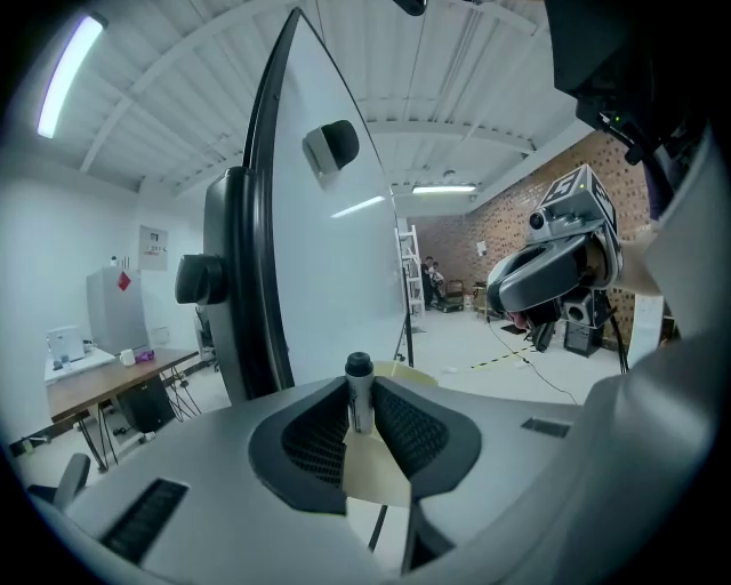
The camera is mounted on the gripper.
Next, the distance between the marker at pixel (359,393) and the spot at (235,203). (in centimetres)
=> 13.6 centimetres
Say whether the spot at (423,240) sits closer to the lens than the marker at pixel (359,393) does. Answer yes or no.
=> no
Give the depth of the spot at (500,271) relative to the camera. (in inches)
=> 5.9 inches
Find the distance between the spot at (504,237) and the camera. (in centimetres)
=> 272.3 centimetres
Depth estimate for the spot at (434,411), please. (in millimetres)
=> 63 millimetres
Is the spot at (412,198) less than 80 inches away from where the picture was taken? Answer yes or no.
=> no
